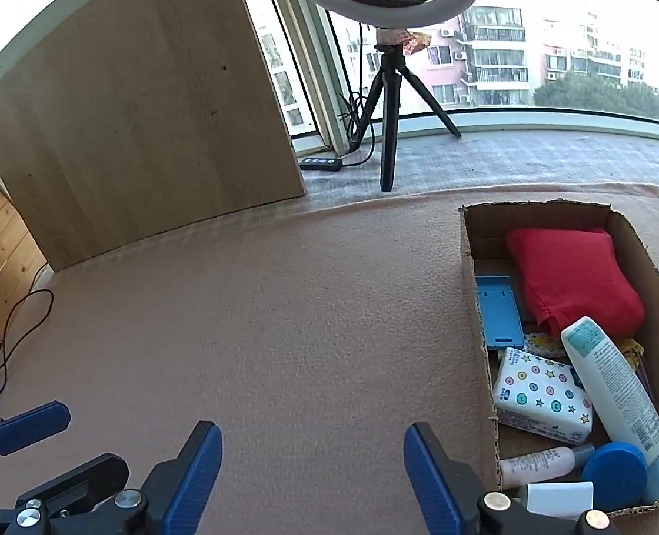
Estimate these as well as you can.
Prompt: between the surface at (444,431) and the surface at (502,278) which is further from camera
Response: Given the surface at (444,431) and the surface at (502,278), the farther one from the lens is the surface at (502,278).

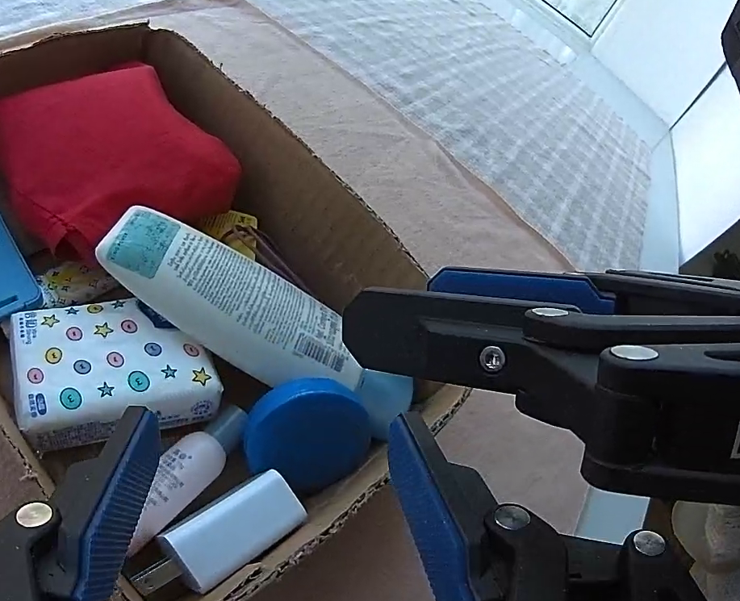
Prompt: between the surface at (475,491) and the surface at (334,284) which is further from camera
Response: Given the surface at (475,491) and the surface at (334,284), the farther one from the lens is the surface at (334,284).

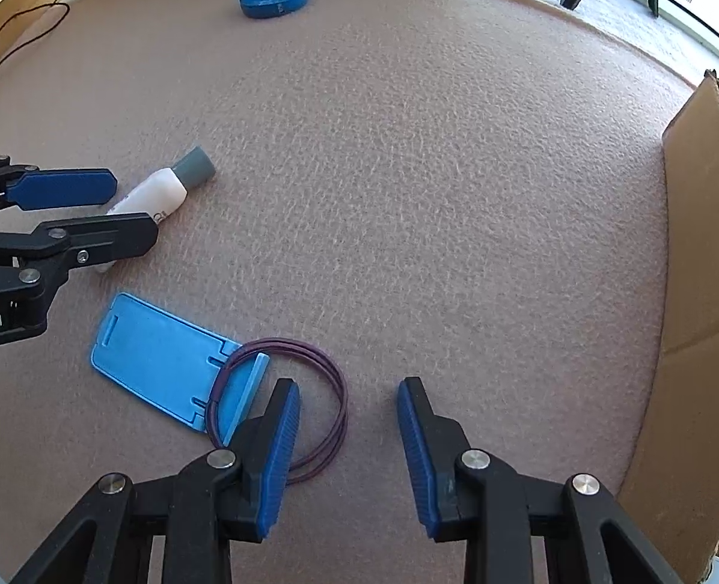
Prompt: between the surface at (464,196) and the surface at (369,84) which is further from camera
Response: Given the surface at (464,196) and the surface at (369,84), the farther one from the lens is the surface at (369,84).

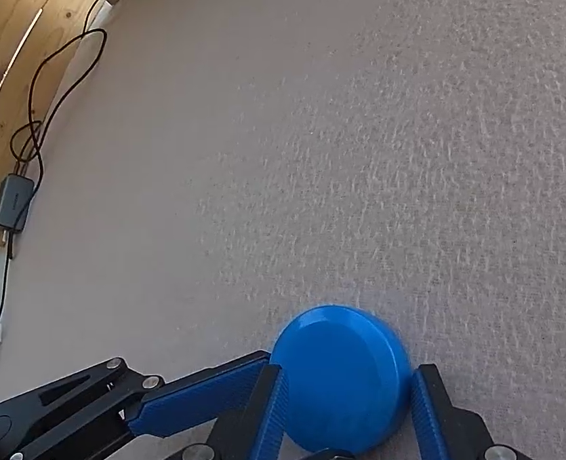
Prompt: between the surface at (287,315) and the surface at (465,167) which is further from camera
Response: Given the surface at (287,315) and the surface at (465,167), the farther one from the lens is the surface at (287,315).

